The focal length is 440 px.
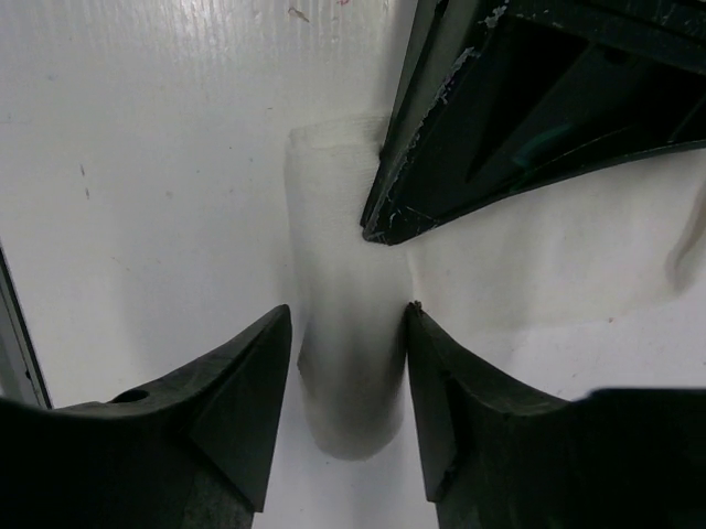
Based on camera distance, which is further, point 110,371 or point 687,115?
point 110,371

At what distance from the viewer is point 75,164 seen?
14.5 cm

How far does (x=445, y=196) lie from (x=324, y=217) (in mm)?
45

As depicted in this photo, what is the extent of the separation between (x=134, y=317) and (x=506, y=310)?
14.8 cm

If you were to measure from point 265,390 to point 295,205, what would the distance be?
0.069 m

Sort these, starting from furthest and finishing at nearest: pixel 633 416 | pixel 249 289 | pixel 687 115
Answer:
pixel 249 289 → pixel 687 115 → pixel 633 416

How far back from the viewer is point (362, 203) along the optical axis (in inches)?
5.96

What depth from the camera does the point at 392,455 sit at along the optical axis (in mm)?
200

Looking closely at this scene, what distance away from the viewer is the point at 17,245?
0.501 ft

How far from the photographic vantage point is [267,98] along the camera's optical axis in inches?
5.64

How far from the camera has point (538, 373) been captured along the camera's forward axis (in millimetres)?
191

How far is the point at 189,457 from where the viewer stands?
66mm

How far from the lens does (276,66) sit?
5.52 inches

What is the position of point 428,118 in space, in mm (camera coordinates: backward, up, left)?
(-101, 34, -16)

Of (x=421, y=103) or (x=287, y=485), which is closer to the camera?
(x=421, y=103)

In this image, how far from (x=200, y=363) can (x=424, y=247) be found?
0.315ft

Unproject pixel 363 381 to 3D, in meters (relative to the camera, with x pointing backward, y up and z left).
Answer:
(-0.166, -0.046, -0.001)

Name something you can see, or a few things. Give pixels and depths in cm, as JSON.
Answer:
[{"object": "plain white sock", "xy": [348, 375], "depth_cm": 16.5}]
